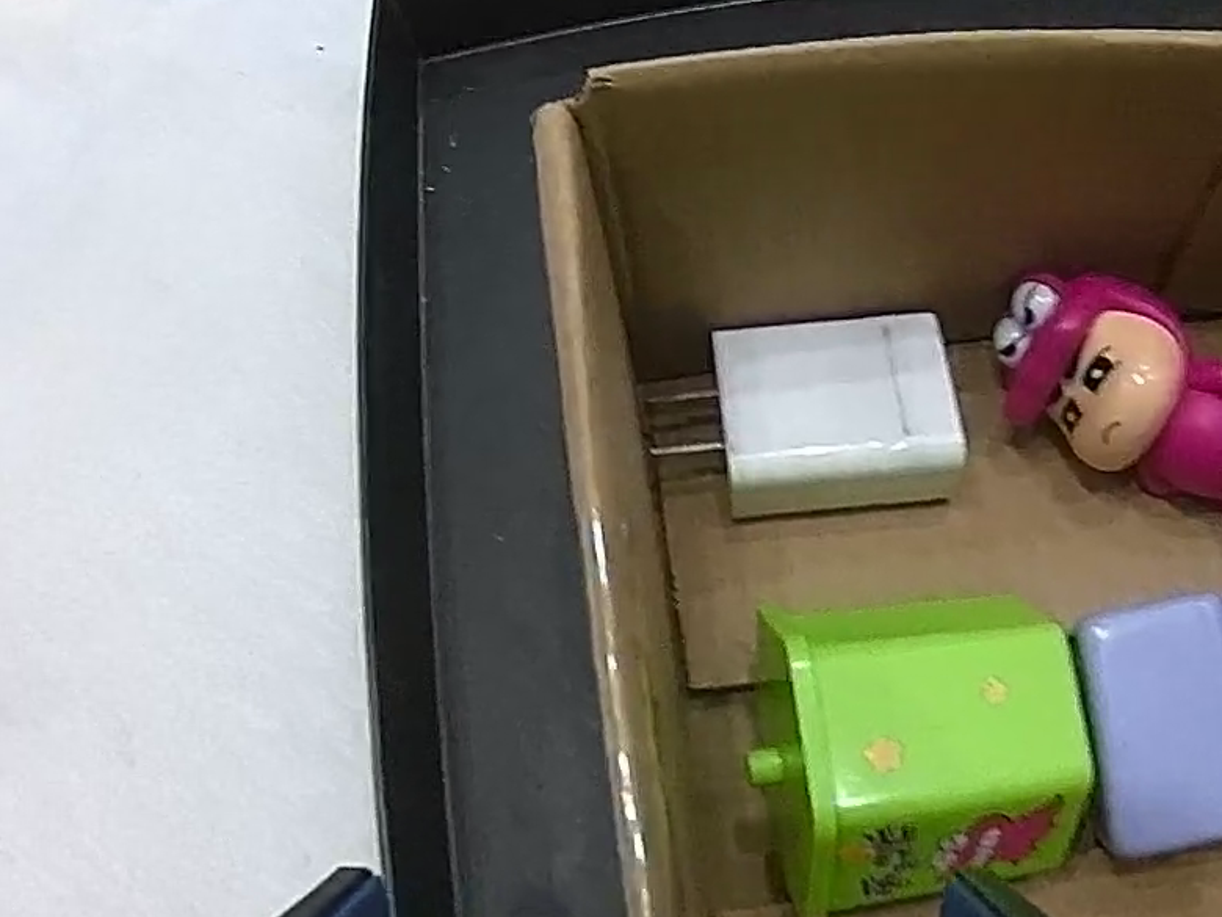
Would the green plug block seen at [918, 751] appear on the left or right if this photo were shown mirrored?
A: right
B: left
B

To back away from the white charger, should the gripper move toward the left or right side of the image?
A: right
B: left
B

